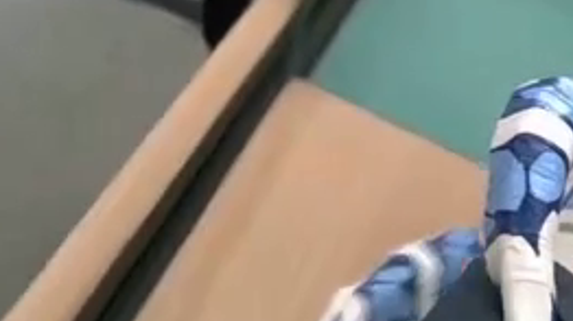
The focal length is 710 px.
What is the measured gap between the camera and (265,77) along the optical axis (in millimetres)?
356

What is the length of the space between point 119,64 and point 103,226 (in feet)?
3.847

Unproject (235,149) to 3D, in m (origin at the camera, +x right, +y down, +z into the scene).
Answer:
(-0.019, -0.004, 0.304)

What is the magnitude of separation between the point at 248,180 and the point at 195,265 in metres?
0.041

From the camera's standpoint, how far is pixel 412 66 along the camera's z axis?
1.290ft

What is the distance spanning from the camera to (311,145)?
11.73 inches

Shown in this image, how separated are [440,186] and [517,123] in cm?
18.3

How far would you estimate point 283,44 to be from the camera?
0.371 metres

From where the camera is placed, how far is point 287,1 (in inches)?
15.45

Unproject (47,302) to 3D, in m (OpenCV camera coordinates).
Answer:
(-0.084, 0.052, 0.281)

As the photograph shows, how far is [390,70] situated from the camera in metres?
0.388

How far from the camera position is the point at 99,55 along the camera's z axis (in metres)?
1.438

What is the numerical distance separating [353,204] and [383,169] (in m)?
0.022

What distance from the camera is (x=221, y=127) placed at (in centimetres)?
33.9

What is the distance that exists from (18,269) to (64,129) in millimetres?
270

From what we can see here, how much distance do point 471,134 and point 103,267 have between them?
194 mm

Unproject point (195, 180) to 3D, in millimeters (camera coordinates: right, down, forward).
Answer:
(-36, 8, 317)

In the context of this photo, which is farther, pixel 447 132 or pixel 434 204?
pixel 447 132

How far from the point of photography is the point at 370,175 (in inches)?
11.52

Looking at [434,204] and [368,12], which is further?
[368,12]
